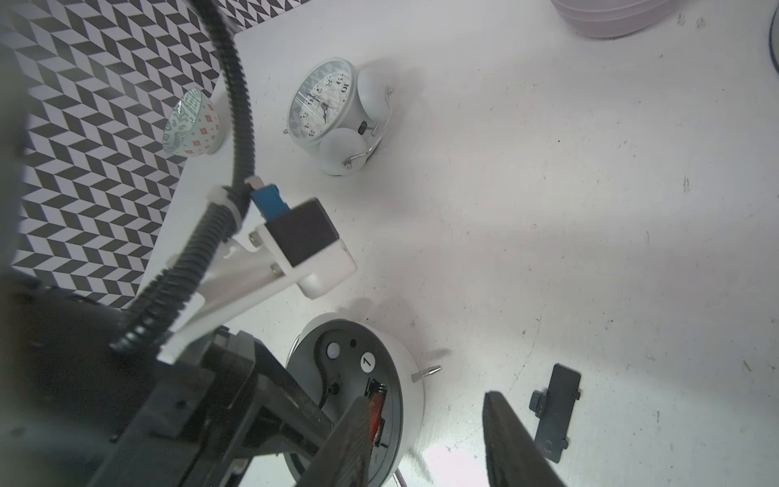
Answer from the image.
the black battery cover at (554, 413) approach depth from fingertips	2 in
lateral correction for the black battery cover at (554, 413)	right
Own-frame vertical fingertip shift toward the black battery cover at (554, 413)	down
